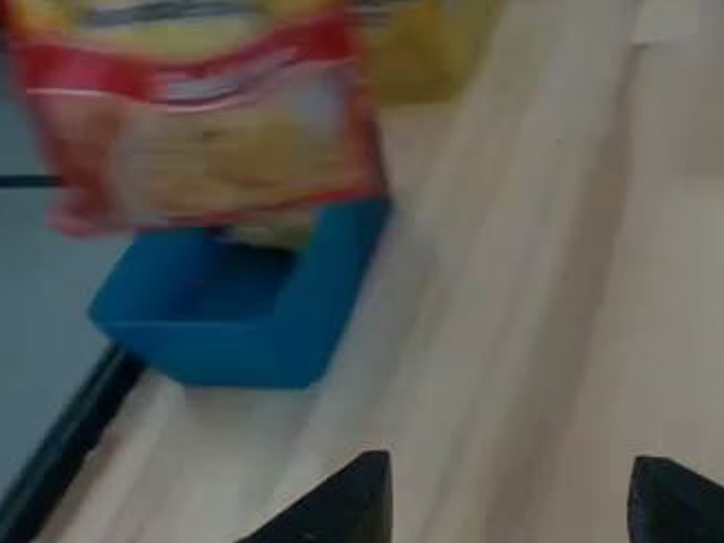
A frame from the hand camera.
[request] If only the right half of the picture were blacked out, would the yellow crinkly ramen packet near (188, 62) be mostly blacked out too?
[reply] no
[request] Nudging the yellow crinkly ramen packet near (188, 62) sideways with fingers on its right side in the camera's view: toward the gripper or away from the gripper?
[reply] away from the gripper
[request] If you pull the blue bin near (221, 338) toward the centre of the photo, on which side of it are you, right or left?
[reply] right
